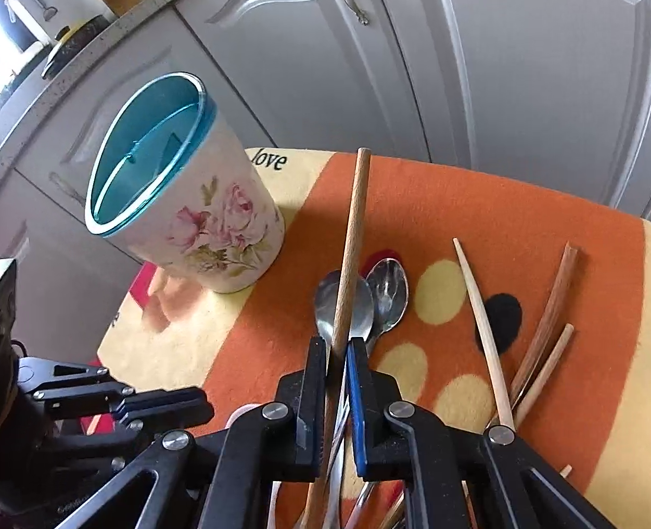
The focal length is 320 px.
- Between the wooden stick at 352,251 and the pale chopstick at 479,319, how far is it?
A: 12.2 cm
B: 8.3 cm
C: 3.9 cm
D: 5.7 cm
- B
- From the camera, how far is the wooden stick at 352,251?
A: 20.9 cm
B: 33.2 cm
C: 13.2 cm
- C
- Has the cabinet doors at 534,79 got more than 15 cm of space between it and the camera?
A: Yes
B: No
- A
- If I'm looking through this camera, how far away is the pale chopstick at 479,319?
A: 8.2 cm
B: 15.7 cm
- B
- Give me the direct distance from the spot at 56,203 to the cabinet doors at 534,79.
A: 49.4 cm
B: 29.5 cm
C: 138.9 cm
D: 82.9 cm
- D
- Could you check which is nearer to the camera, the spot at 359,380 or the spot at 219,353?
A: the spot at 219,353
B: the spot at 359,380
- B
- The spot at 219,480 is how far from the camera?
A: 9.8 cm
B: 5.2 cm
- B
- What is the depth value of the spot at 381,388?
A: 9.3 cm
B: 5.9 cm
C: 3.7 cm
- A
